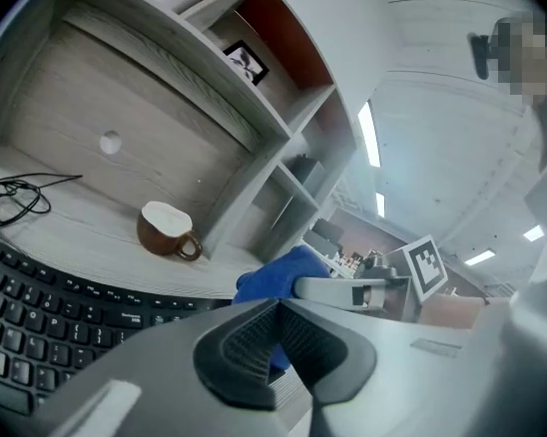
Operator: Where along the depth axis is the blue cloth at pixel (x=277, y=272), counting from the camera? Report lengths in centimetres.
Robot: Its depth is about 16.6 cm.
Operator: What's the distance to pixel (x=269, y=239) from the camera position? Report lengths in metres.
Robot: It's roughly 0.591 m from the lens.
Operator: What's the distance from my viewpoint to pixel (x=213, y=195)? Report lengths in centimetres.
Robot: Around 40.6 cm.
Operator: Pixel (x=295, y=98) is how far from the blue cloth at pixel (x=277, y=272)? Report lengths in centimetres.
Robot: I'd say 49.5 cm.
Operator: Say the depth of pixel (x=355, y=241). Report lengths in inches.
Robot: About 199.6 in from the camera.
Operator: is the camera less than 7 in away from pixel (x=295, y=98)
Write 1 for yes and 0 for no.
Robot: 0
